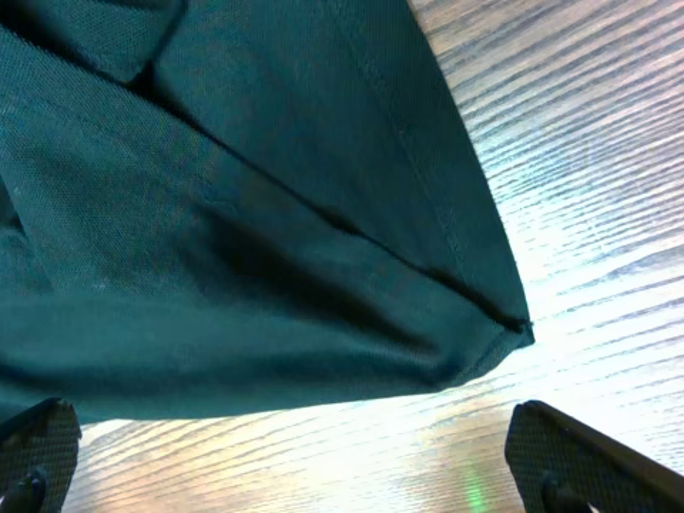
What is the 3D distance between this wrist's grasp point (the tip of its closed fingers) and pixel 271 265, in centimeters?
9.9

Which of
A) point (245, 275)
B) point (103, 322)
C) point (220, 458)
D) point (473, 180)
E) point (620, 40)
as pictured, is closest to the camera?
point (620, 40)

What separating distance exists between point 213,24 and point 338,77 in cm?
4.2

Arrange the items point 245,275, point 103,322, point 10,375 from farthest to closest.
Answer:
point 10,375 → point 103,322 → point 245,275

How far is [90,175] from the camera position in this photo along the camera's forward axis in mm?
167

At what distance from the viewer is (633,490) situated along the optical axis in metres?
0.067

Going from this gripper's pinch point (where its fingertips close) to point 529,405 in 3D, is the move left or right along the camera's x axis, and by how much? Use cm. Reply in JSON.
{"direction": "right", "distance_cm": 4.6}

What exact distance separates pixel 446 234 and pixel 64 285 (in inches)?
6.22

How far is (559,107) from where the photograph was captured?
151mm

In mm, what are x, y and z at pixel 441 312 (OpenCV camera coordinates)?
(40, 23, 194)

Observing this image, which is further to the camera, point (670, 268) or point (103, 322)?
point (103, 322)

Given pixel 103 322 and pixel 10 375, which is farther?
pixel 10 375

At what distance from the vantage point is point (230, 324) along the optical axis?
0.658ft

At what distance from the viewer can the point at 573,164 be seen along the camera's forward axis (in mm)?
161

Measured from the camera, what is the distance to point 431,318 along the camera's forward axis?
196mm

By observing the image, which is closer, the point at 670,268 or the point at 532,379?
the point at 670,268

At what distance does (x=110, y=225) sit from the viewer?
17.4 centimetres

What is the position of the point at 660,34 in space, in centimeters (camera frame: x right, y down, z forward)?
(8.8, -6.2, 13.8)

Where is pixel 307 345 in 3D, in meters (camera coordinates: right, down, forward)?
(-0.016, 0.040, 0.208)

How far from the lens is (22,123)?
0.154 metres

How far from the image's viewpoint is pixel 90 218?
172 millimetres

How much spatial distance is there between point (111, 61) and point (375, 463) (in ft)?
0.783

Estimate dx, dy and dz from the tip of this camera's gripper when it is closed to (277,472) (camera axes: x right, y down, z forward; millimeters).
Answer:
(-30, 99, 188)

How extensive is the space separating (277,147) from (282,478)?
216mm

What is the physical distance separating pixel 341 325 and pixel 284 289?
0.028m

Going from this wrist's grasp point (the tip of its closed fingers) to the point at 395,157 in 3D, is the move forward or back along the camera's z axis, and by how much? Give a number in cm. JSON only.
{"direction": "forward", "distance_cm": 6.7}

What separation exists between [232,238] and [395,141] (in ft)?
0.238
